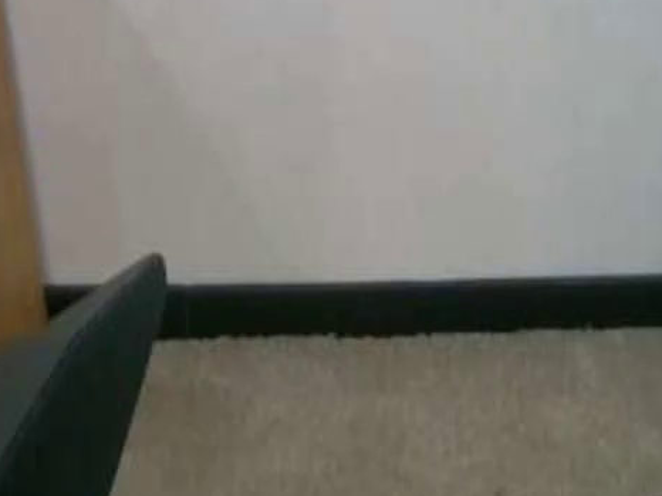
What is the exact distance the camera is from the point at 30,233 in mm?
745

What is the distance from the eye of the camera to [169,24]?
0.682m

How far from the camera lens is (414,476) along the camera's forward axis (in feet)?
2.125

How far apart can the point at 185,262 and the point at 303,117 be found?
183mm

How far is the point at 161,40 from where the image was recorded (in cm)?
68.8

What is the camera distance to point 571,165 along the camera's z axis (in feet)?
2.372

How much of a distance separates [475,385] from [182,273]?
33.1 centimetres

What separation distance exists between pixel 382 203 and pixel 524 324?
7.91 inches

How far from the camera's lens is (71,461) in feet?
0.316

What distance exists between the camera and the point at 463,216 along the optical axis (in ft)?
2.454

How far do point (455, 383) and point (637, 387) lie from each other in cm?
19.4

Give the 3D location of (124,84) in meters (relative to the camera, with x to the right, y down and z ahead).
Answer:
(-0.206, -0.124, 0.705)

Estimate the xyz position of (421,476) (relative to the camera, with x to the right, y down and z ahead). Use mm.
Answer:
(84, 158, 647)

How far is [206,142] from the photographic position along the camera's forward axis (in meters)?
0.725

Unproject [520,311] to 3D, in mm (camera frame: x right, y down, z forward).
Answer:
(218, 55, 784)

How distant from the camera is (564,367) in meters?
0.744

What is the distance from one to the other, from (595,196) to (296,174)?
0.327m

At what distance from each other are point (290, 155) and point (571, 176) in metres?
0.303
